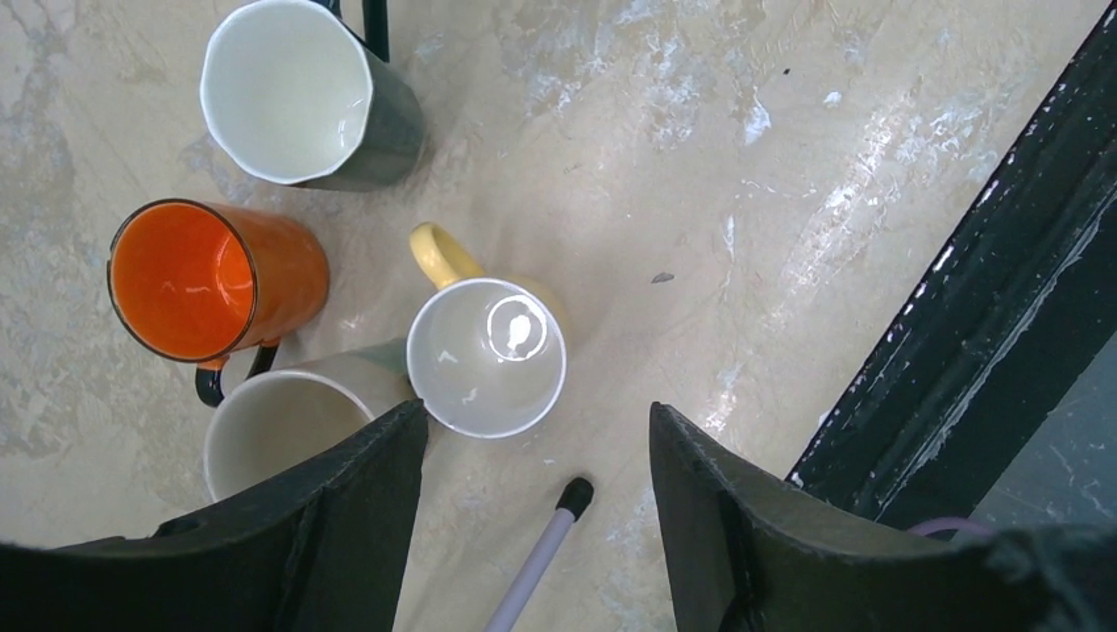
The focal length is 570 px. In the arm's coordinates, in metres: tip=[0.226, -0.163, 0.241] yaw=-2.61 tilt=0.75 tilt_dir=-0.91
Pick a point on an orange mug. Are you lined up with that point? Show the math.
Orange mug: pixel (219, 270)
Going straight down, the gripper lands at: (593, 321)
Error right in the image ~ -0.254 m
Error up in the image ~ 0.032 m
Image right, in the arm's axes = (cos(yaw), sin(yaw)) = (cos(-2.61), sin(-2.61)) = (-0.862, -0.507)
Image up, in the arm's axes = (-sin(yaw), cos(yaw)) = (0.507, -0.862)
Move = error right * image right + error up * image up = -0.254 * (-0.862, -0.507) + 0.032 * (0.507, -0.862) = (0.235, 0.101) m
Target = tip + move = (0.226, -0.163) + (0.235, 0.101) = (0.461, -0.062) m
Distance to move = sqrt(0.235**2 + 0.101**2) = 0.256 m
Lined up (within 0.02 m)? 0.256 >= 0.02, so no
